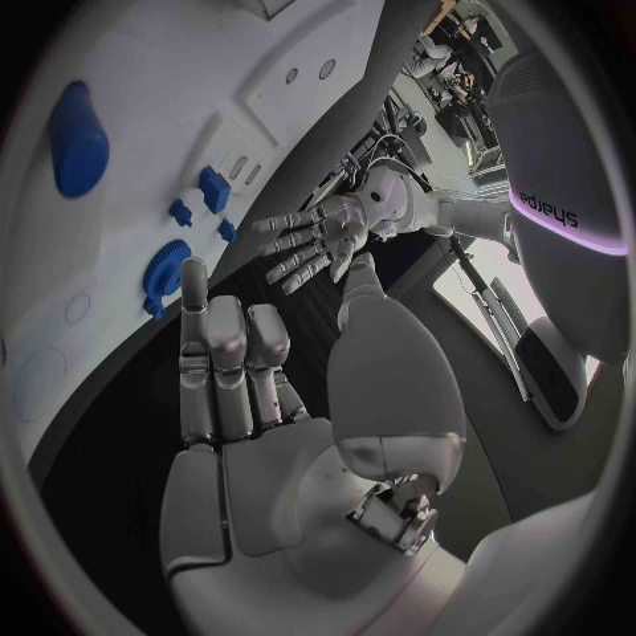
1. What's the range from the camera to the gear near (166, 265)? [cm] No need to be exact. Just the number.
14
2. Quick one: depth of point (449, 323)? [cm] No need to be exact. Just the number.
176
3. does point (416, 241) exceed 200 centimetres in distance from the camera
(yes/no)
yes
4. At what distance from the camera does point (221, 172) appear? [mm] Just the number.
129
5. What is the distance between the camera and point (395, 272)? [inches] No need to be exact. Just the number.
119
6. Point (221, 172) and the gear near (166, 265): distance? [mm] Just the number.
88
